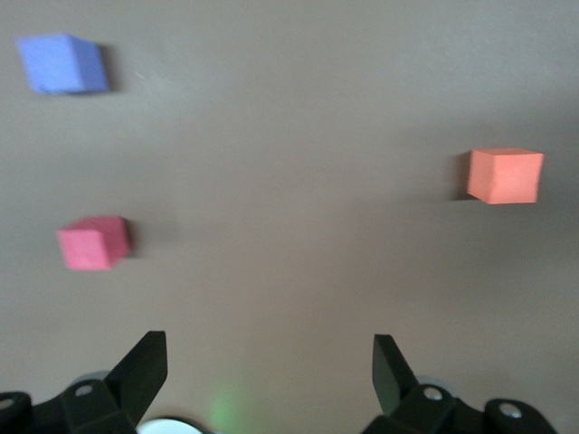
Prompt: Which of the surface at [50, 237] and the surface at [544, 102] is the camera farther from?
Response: The surface at [50, 237].

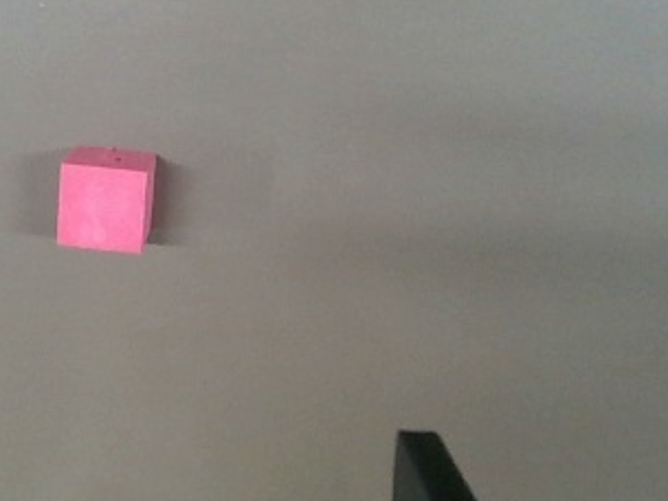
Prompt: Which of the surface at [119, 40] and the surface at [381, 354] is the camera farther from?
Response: The surface at [381, 354].

